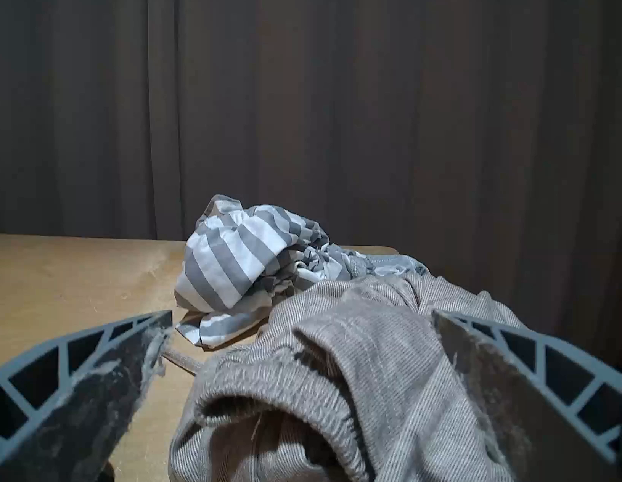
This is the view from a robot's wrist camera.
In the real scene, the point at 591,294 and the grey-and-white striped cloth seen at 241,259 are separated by 54 inches, point to point.
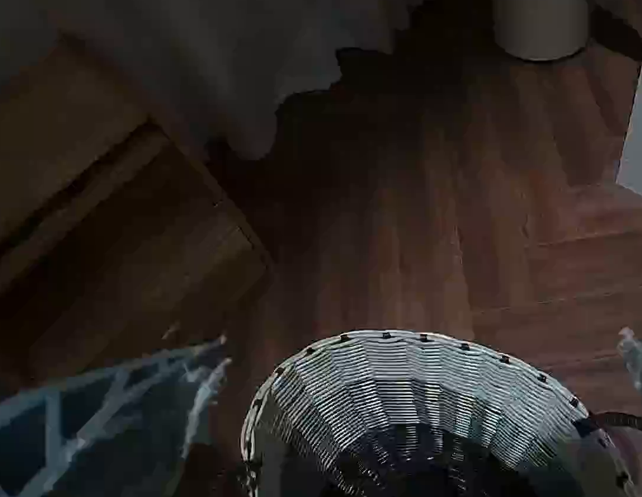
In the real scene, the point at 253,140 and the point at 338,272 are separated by 14 inches, point to point.
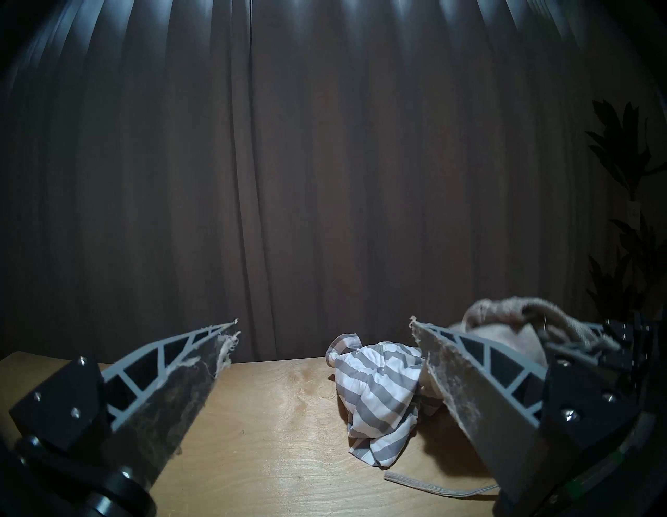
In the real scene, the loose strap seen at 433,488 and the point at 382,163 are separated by 40 inches, point to point.
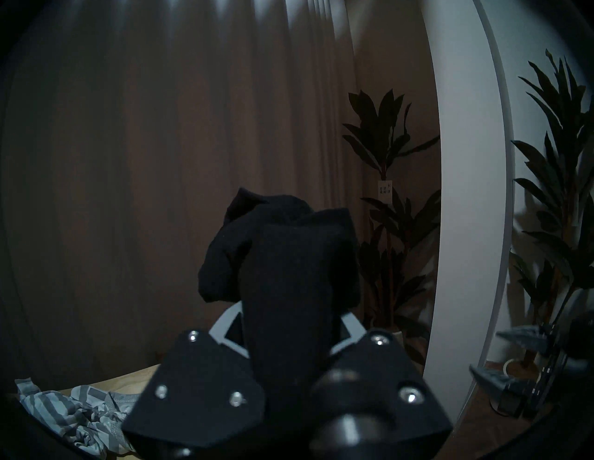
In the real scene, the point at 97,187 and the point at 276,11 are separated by 48 inches, point to point.
